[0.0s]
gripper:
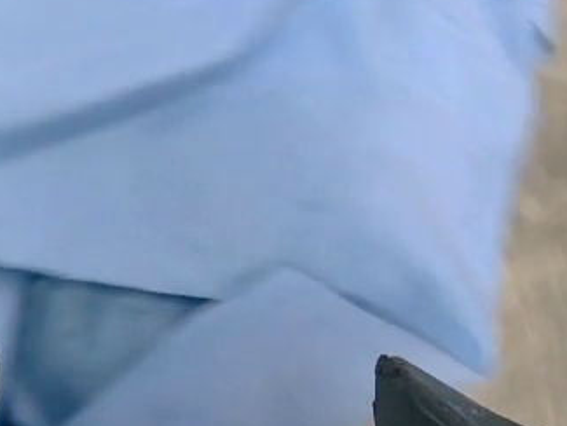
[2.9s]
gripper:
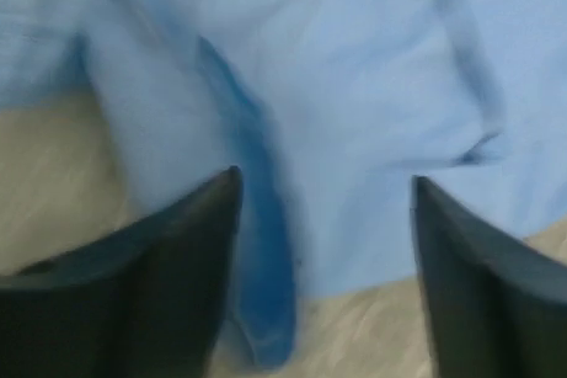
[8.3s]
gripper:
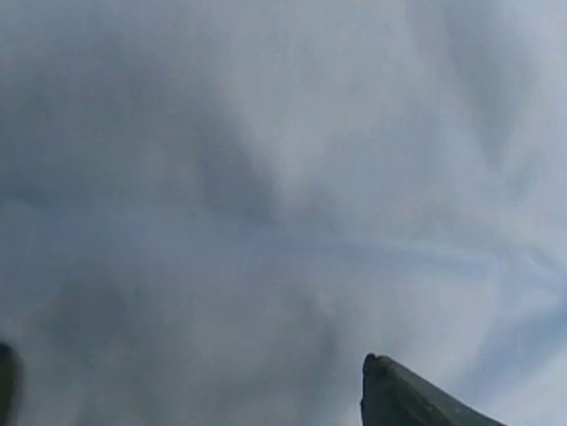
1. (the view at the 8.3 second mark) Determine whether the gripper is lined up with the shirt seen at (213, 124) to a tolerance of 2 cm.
no
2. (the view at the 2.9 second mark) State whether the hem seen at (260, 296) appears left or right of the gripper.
left
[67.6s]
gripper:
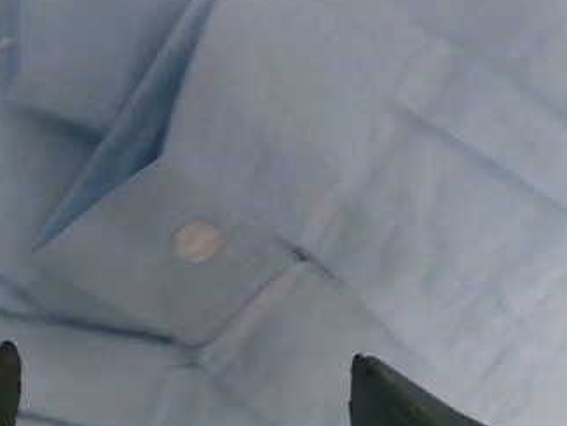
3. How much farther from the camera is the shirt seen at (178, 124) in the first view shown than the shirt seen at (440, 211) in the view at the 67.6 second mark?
11.8 cm
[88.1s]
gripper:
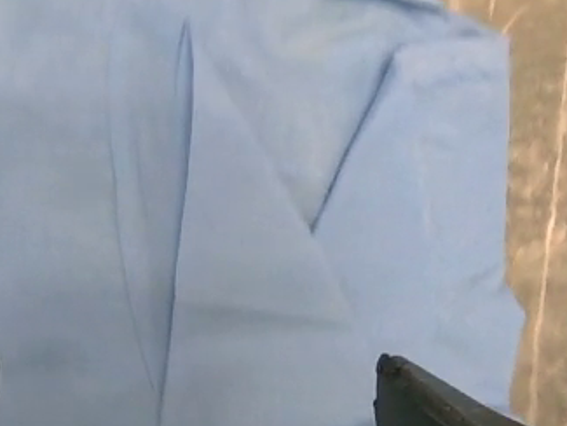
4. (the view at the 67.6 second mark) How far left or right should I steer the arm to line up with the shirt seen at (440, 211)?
7.5 cm right
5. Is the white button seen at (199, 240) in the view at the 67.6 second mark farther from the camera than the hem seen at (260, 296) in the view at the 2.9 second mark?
no
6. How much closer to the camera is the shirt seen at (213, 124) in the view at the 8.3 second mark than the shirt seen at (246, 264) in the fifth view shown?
14.7 cm
